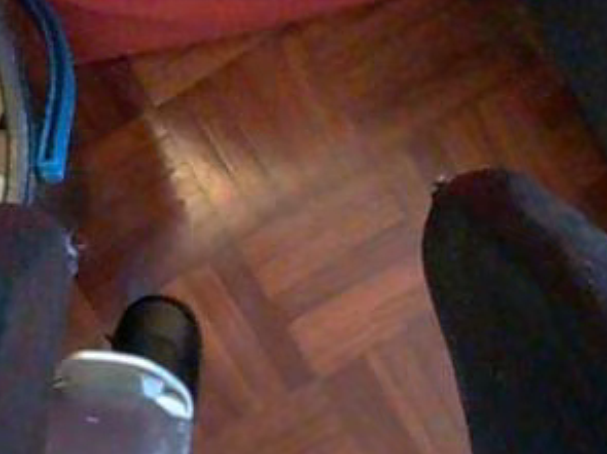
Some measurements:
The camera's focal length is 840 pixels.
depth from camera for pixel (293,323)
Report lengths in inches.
25.1 in
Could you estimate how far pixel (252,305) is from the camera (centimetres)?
63.6 cm
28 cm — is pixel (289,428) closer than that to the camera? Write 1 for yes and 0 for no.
0
